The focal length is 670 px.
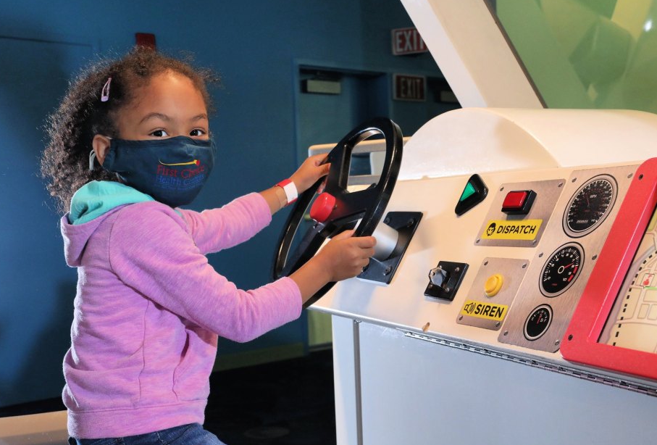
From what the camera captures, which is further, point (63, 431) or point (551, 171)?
point (63, 431)

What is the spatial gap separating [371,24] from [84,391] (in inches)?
200

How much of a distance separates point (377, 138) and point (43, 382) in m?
2.48

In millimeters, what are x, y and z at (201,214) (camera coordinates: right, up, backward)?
(-284, 17, -1487)

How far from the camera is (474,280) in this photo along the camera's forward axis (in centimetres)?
103

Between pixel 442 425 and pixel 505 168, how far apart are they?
48 centimetres

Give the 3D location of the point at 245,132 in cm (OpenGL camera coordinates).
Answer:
(-61, 66, -491)

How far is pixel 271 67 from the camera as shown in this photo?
5049mm

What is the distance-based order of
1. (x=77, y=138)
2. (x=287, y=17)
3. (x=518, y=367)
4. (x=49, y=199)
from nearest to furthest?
(x=518, y=367) → (x=77, y=138) → (x=49, y=199) → (x=287, y=17)

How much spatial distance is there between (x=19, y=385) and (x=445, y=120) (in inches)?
138

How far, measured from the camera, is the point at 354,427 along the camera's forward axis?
149 centimetres

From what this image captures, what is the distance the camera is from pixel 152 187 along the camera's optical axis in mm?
1170

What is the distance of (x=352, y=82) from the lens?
589 centimetres

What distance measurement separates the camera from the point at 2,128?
12.6 ft

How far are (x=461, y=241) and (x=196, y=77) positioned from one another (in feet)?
1.97

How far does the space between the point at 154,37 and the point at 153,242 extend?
3.66m

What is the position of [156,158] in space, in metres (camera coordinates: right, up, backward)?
(-0.30, 0.11, -1.14)

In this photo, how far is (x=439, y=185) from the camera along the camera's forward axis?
4.10 ft

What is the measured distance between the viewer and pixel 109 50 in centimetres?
423

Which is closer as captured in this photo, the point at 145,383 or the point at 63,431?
the point at 145,383

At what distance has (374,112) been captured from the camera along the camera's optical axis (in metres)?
6.01

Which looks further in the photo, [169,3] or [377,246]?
[169,3]

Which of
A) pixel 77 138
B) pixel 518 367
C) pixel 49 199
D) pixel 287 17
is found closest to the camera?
pixel 518 367
